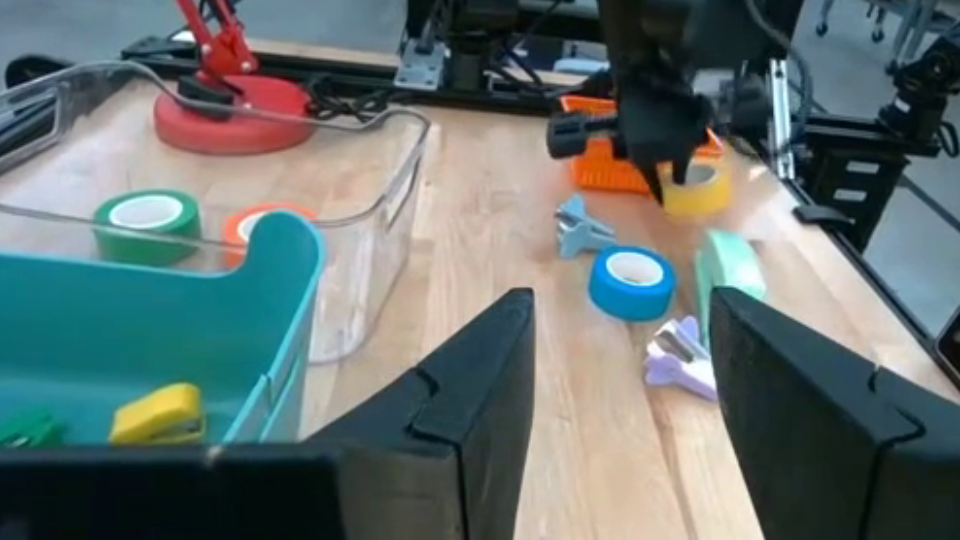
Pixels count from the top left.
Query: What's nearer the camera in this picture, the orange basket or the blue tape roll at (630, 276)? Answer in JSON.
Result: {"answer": "blue tape roll"}
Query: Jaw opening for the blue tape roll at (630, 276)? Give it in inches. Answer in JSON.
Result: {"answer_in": 2.5}
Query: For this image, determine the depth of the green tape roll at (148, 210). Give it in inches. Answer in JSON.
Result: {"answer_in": 17.2}
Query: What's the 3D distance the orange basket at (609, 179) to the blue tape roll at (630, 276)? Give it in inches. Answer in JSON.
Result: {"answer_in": 6.9}
